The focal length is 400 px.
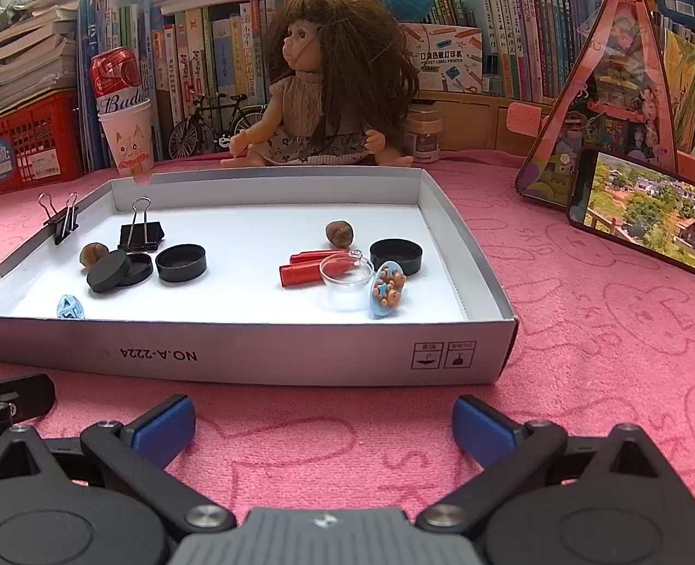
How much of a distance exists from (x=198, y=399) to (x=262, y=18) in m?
0.538

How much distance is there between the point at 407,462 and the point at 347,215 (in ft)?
0.756

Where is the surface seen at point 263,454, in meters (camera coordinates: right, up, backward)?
(-0.032, -0.065, -0.142)

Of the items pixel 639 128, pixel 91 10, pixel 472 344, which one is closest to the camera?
pixel 472 344

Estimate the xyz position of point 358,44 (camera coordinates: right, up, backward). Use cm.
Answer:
(1.4, 25.1, -37.9)

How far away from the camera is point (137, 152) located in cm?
48.9

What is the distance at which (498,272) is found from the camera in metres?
0.261

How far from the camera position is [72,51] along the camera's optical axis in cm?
44.2

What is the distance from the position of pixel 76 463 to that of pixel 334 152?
0.435 meters

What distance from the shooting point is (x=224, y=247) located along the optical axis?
11.17 inches

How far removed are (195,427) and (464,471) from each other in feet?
0.339

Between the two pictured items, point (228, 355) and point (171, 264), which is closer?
point (228, 355)

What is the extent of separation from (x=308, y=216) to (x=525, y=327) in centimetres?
19.4

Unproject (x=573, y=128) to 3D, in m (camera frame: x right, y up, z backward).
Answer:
(0.223, 0.152, -0.336)

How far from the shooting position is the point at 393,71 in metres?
0.396

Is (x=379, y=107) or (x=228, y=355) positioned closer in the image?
(x=228, y=355)

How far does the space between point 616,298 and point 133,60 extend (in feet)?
1.957

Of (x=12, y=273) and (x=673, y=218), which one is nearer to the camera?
(x=12, y=273)

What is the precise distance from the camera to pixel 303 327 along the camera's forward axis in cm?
15.3

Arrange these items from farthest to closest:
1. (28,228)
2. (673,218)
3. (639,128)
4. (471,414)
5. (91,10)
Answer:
1. (91,10)
2. (28,228)
3. (639,128)
4. (673,218)
5. (471,414)

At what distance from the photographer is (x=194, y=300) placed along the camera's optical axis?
227 mm

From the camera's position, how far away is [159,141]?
549mm

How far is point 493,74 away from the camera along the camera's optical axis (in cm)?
49.1
